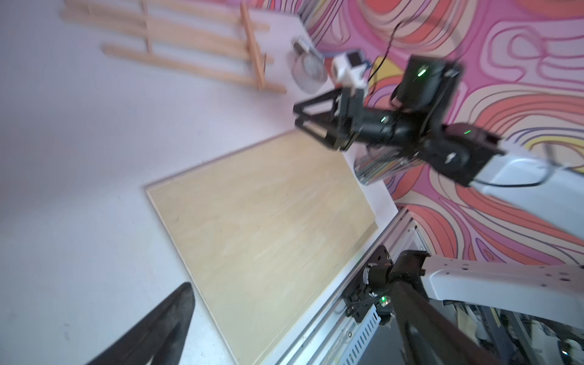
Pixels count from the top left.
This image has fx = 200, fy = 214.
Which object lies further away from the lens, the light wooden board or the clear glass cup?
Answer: The clear glass cup.
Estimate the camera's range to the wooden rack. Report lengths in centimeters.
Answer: 36.0 centimeters.
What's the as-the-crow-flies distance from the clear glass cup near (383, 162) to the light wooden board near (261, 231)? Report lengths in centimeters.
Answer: 36.0 centimeters.
